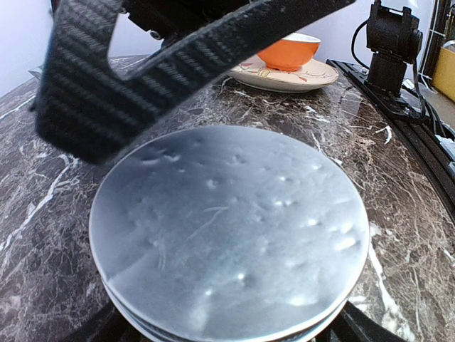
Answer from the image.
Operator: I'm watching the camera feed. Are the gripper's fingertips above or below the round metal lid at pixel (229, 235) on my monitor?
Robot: below
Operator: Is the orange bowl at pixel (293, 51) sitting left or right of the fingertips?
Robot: right
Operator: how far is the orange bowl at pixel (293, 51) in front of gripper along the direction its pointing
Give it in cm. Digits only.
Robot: 29.7
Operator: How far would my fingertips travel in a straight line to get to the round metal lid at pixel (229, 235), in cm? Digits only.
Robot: 5.1
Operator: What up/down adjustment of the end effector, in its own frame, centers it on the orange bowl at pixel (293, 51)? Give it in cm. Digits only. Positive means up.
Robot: 11.9
